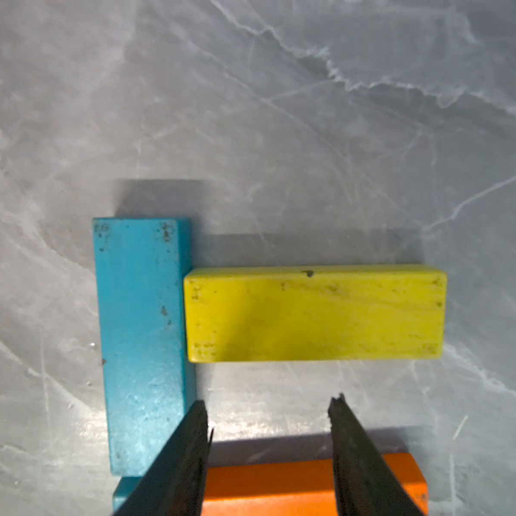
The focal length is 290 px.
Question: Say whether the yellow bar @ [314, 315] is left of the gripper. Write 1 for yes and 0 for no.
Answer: 0

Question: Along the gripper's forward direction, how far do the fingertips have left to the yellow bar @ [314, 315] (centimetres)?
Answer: Still 1.8 cm.

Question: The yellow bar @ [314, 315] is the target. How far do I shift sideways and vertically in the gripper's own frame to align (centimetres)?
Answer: Move the gripper 1.5 cm to the right and 2.5 cm up.

